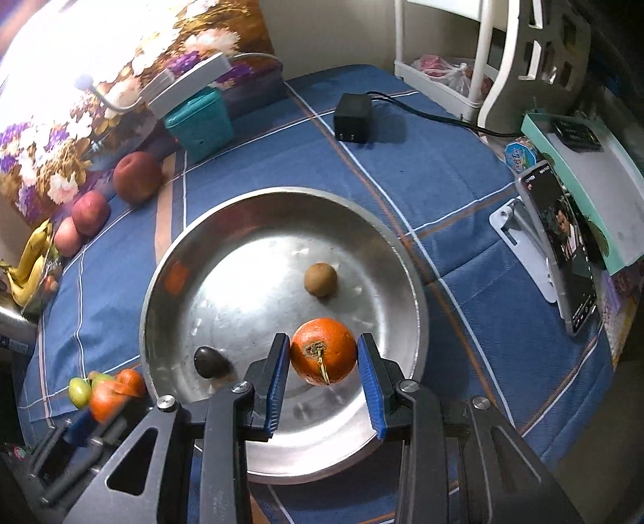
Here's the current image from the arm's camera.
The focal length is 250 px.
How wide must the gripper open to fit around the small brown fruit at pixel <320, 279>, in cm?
~2.5 cm.
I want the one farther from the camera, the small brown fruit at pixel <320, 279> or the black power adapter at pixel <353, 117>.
The black power adapter.
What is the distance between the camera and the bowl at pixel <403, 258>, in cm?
~16.4 cm.
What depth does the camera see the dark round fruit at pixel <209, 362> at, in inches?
~6.6 in.
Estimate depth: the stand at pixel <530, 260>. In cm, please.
~17.6 cm.
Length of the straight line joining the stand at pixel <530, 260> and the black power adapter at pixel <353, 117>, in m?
~0.234 m.
